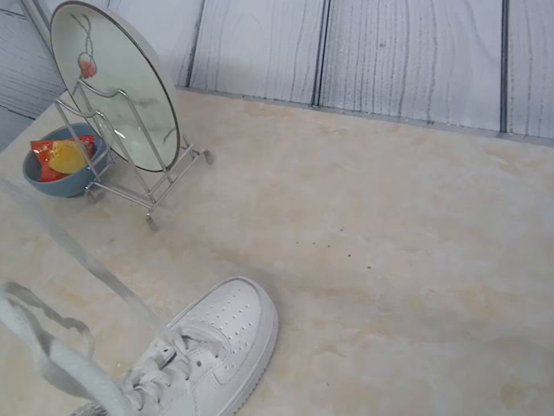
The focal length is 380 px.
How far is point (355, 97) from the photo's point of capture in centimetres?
54.7

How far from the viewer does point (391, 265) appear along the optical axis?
0.381 m

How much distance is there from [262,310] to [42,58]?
0.671 metres

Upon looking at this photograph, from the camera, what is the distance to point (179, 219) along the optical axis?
17.81 inches

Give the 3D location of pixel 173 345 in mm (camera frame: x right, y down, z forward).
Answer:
(-80, 99, 275)

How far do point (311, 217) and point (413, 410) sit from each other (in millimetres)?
205

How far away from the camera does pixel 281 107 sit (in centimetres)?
56.1

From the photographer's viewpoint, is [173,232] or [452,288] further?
[173,232]

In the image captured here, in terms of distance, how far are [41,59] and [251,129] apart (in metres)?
0.462

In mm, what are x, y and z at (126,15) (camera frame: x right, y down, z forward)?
(-239, -275, 619)

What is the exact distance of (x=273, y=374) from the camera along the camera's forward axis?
321mm

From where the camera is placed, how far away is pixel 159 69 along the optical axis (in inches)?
14.58

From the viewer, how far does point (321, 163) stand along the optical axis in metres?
0.482

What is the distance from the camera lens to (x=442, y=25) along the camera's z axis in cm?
45.2

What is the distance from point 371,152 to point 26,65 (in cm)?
62.5

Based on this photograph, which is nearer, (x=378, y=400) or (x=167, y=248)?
(x=378, y=400)

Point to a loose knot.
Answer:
(31, 316)

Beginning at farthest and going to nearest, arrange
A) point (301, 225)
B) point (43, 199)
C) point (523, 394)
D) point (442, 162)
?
point (43, 199), point (442, 162), point (301, 225), point (523, 394)
